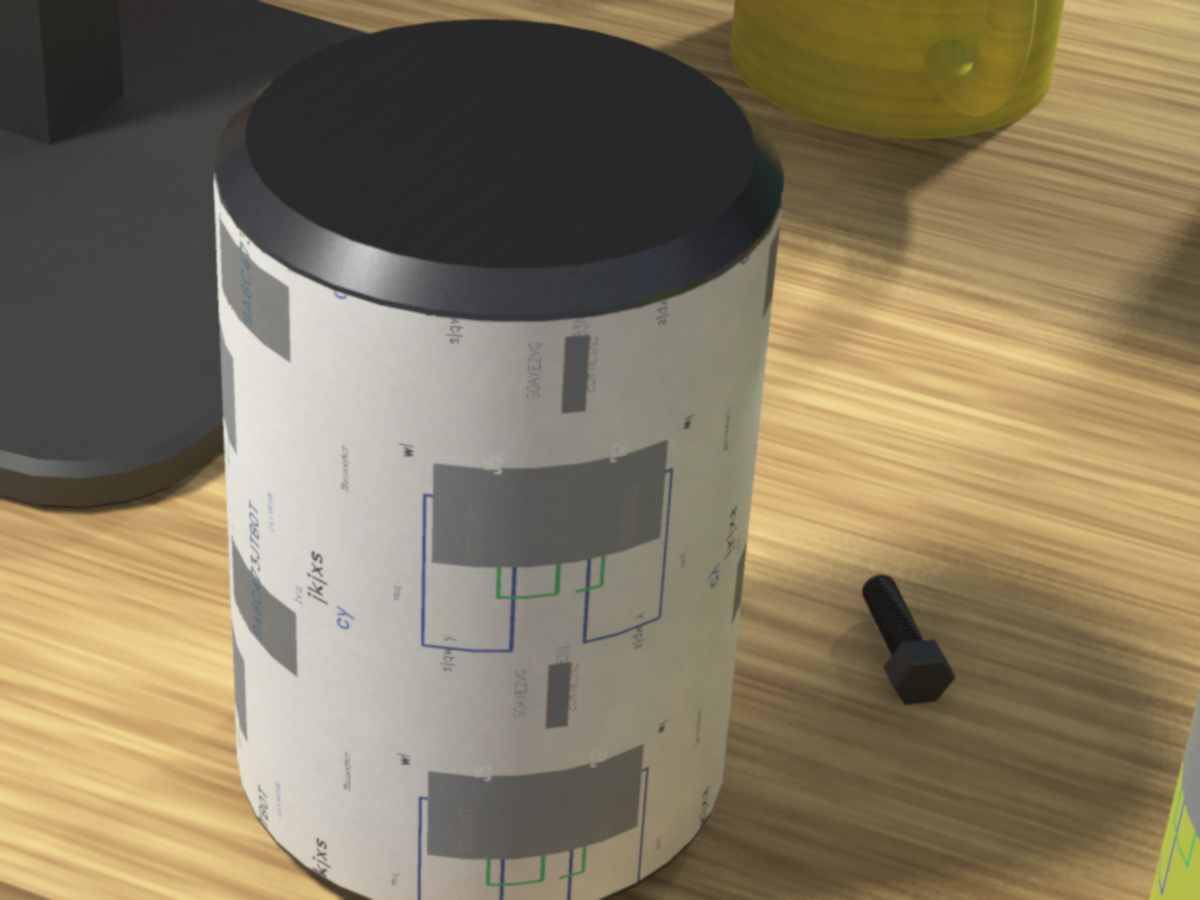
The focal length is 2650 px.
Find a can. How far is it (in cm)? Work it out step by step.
Position in the image: (489, 452)
Edges: (225, 459), (755, 459)
Span in pixels = 755 − 225 = 530 px
True span ≈ 7.1 cm
Depth = focal length × true span / span in pixels = 2650 × 7.1 / 530 = 35.5 cm
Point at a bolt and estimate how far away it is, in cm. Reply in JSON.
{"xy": [906, 645], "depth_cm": 42.1}
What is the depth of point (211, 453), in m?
0.46
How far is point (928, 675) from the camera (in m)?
0.42
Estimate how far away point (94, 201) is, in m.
0.52
